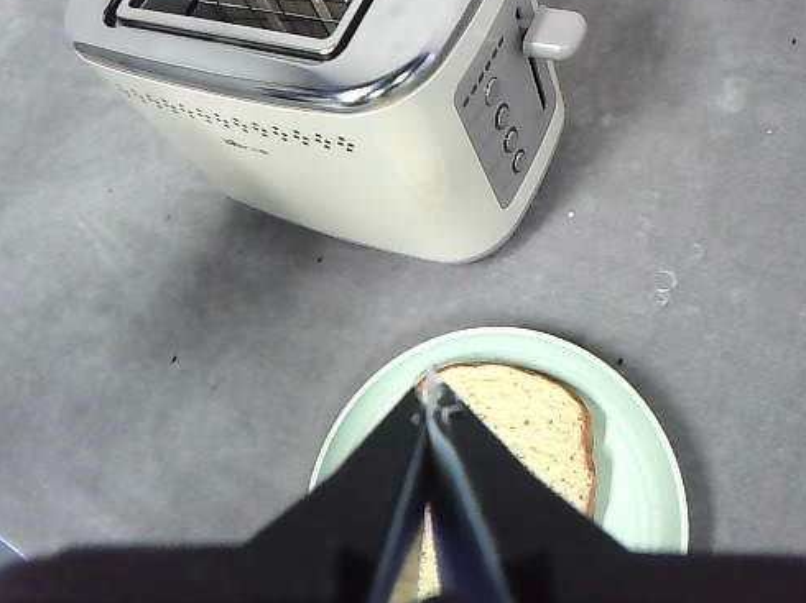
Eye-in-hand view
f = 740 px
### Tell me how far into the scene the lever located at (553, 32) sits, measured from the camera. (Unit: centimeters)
Depth: 37.9 centimeters.

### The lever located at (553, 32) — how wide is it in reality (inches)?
1.1 inches wide.

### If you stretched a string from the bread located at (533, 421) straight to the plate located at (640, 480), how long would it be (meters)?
0.062 meters

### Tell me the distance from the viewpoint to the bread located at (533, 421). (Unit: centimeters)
It's roughly 39.9 centimeters from the lens.

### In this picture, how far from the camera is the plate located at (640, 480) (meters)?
Looks like 0.385 meters.

